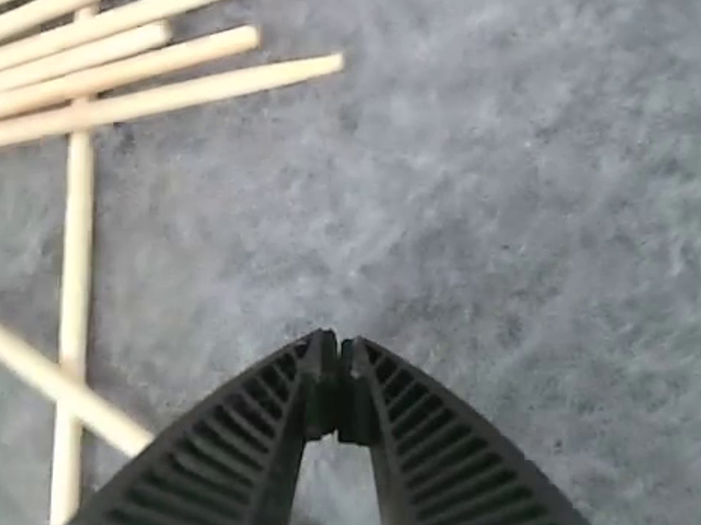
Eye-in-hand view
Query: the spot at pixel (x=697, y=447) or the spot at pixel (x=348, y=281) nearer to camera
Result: the spot at pixel (x=697, y=447)
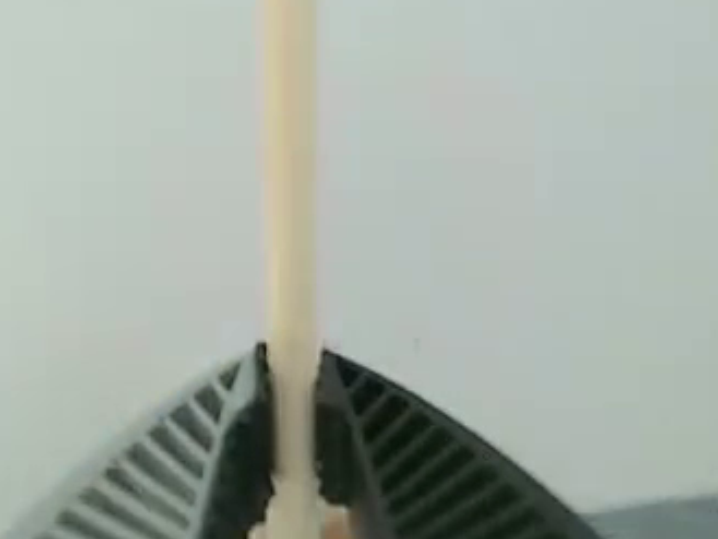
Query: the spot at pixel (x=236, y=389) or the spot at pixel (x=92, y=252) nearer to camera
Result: the spot at pixel (x=236, y=389)
